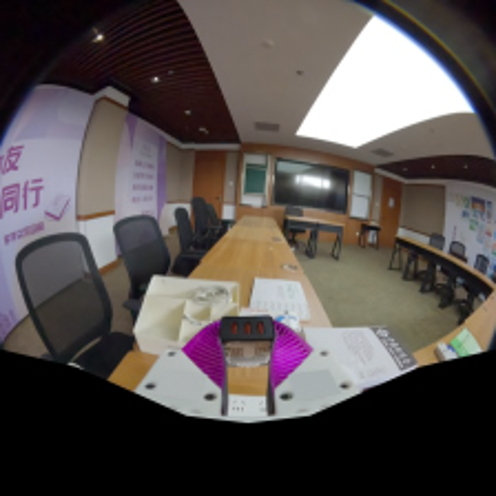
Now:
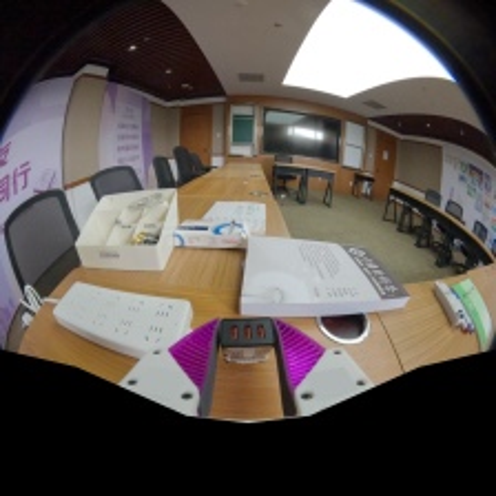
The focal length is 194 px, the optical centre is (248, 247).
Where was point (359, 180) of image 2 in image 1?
[366, 230]
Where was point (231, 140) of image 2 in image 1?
[243, 190]
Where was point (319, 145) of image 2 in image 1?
[326, 194]
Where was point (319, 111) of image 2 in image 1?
[329, 162]
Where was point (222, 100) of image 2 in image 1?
[236, 148]
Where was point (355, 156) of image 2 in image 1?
[362, 205]
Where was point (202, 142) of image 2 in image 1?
[215, 190]
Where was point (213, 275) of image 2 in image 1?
hidden
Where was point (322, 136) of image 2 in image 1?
[329, 184]
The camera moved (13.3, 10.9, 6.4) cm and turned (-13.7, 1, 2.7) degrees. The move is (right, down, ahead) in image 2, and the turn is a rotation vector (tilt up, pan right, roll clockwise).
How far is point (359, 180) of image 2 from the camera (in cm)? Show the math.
In image 1: (366, 230)
Lens distortion: too large to triangulate
Depth by eye ≈ 496.9 cm
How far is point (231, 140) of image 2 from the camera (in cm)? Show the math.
In image 1: (243, 190)
Lens distortion: too large to triangulate
Depth by eye ≈ 464.7 cm
